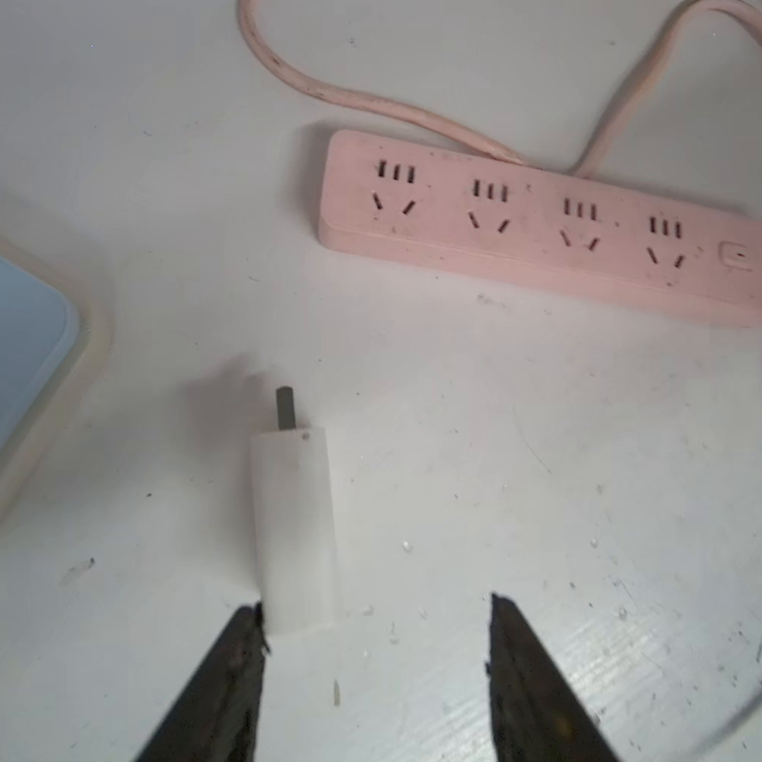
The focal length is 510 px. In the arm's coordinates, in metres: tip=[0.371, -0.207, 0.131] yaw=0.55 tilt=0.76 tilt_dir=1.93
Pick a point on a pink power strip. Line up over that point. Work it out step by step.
Pink power strip: pixel (418, 204)
Where the gripper would land: (325, 568)
Gap right in the image ≈ 0.037 m
Gap up in the image ≈ 0.132 m
Image right, in the arm's axes = (cos(yaw), sin(yaw)) = (cos(0.55), sin(0.55)) = (0.853, 0.523)
Image up, in the arm's axes = (-sin(yaw), cos(yaw)) = (-0.523, 0.853)
Move = gap right × image right + gap up × image up = 0.037 × (0.853, 0.523) + 0.132 × (-0.523, 0.853) = (-0.037, 0.132) m
New position = tip + move = (0.371, -0.207) + (-0.037, 0.132) = (0.334, -0.075) m
Length of the move = √((-0.037)² + 0.132²) = 0.137 m
Lined up to begin with (within 0.02 m)? 0.137 ≥ 0.02, so no
